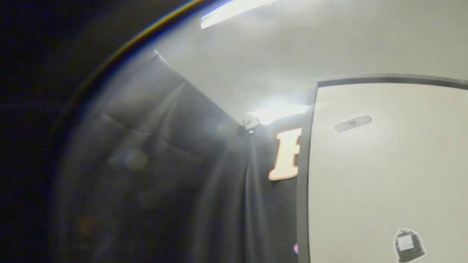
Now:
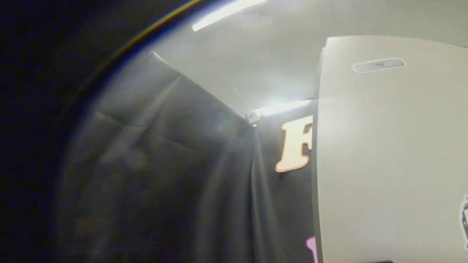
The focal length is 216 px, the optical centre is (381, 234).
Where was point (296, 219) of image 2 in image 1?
[284, 225]
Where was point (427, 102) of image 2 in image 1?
[386, 148]
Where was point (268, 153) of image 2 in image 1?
[263, 159]
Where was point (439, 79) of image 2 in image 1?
[401, 123]
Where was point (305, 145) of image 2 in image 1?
[297, 156]
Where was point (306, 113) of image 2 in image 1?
[300, 124]
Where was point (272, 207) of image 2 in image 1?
[263, 212]
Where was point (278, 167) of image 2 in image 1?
[271, 176]
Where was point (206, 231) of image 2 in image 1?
[202, 231]
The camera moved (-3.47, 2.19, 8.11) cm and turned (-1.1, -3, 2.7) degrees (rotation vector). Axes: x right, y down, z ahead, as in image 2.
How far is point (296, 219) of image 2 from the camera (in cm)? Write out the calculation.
Same point in image 1: (284, 225)
Lens distortion: too large to triangulate
Estimated depth: about 82.4 cm
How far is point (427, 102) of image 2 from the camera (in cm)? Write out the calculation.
Same point in image 1: (386, 148)
Lens distortion: too large to triangulate
Estimated depth: about 18.5 cm
